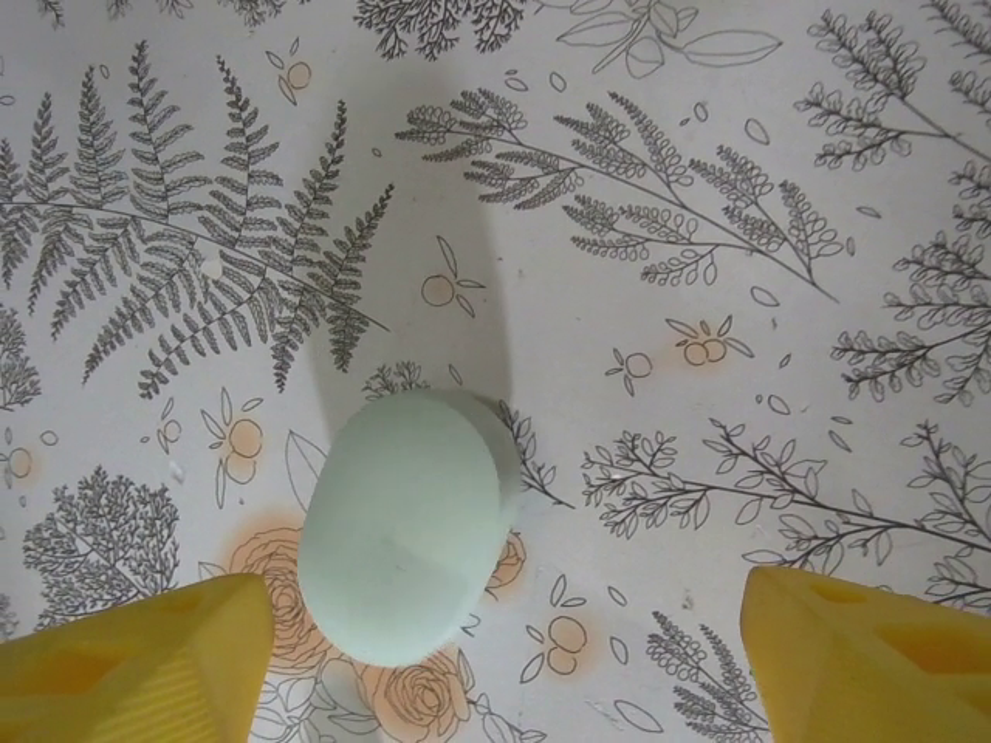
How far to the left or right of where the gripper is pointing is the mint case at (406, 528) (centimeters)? From here, 1.9 cm left.
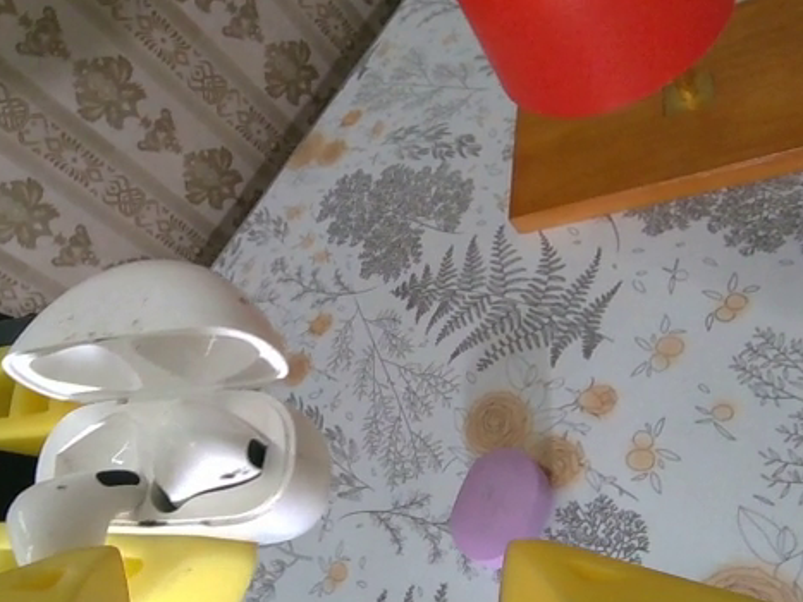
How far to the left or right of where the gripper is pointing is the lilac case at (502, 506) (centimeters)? From here, 9.8 cm right.
